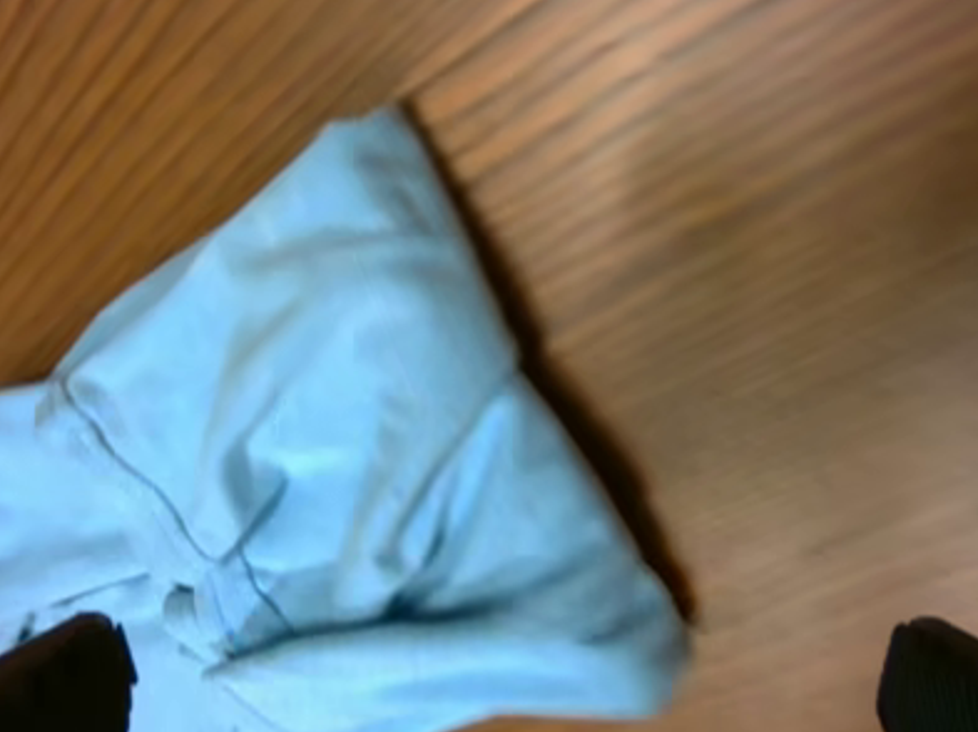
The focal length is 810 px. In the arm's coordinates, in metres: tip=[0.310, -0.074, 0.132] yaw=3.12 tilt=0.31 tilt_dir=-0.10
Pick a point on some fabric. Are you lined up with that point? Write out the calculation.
Fabric: at (282, 479)
Spot straight below the gripper: (664, 302)
Gap right in the picture ≈ -0.116 m
Gap up in the picture ≈ -0.068 m
Picture right, in the arm's axes = (cos(yaw), sin(yaw)) = (cos(3.12), sin(3.12)) = (-1.000, 0.022)
Picture up, in the arm's axes = (-sin(yaw), cos(yaw)) = (-0.022, -1.000)
Move = gap right · picture right + gap up · picture up = -0.116 · (-1.000, 0.022) + (-0.068) · (-0.022, -1.000) = (0.117, 0.065) m
Target = tip + move = (0.310, -0.074) + (0.117, 0.065) = (0.427, -0.009) m
Length of the move = √(0.117² + 0.065²) = 0.134 m
Lined up (within 0.02 m)? 0.134 ≥ 0.02, so no
